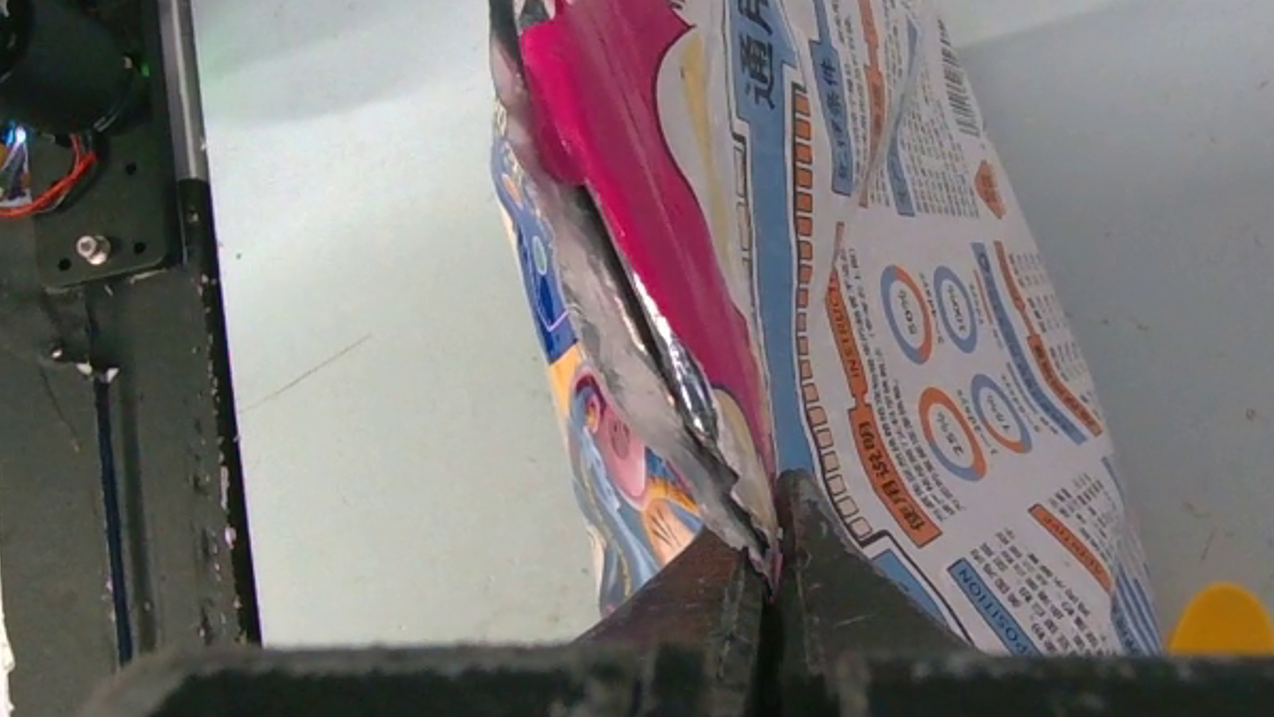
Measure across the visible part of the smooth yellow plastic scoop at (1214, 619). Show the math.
Physical size ≈ 3.6 cm
Opposite edges: (1181, 619), (1270, 619)
Size in pixels = 1270 - 1181 = 89 px
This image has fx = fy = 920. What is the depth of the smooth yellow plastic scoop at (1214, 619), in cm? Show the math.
Distance from the camera = focal length · physical size / size in pixels = 920 · 3.6 / 89 = 37.2 cm
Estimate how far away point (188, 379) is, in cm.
43.6
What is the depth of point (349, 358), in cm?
43.0
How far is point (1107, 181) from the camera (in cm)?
40.0
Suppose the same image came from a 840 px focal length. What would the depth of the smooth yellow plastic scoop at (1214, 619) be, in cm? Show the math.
Distance from the camera = focal length · physical size / size in pixels = 840 · 3.6 / 89 = 34.0 cm
